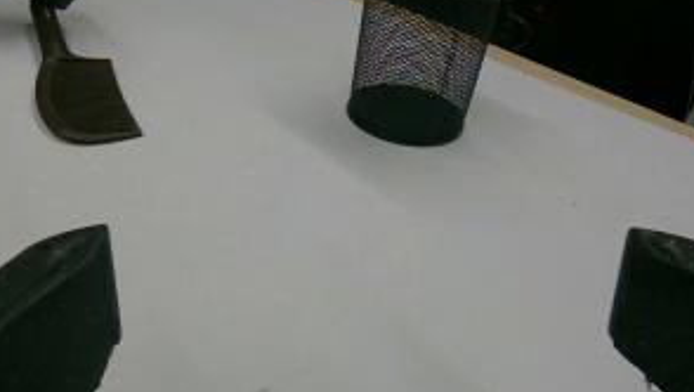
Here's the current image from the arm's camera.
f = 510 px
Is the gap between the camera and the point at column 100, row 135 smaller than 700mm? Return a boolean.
True
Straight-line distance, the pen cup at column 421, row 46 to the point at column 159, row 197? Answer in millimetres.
169mm.
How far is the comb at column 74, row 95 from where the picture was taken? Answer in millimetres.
319mm.
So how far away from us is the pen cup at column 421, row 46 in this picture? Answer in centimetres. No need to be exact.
30cm.
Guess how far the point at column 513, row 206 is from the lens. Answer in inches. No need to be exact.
12in.
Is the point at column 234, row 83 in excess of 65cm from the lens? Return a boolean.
False
